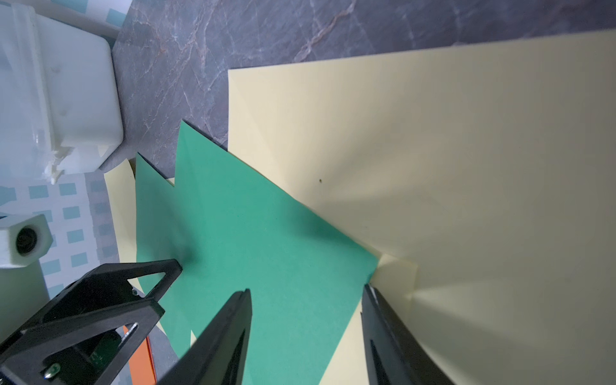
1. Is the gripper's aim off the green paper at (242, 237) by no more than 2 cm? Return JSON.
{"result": false}
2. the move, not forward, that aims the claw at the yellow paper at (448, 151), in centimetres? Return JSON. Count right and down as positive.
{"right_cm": 5.0, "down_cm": -6.4}
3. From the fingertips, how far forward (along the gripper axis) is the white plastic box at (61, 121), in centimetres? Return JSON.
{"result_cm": 19.4}
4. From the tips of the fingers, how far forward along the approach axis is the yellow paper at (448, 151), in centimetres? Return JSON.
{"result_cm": 1.0}
